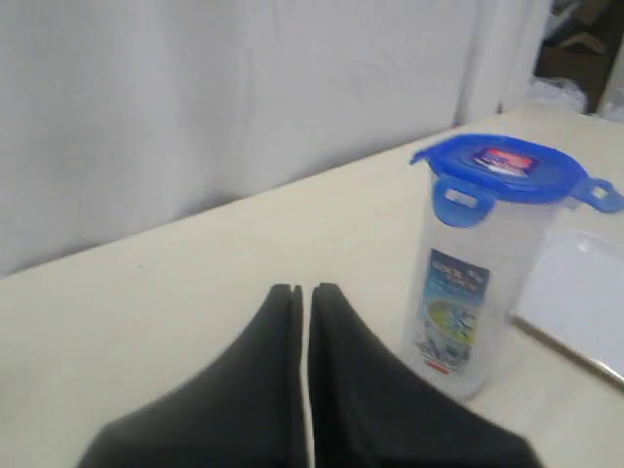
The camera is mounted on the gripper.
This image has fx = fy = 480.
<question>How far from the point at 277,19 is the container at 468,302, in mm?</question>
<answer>387</answer>
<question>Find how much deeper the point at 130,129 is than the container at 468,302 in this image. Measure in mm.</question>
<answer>177</answer>
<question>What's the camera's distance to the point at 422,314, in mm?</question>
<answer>325</answer>
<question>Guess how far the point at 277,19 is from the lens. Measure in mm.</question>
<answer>540</answer>
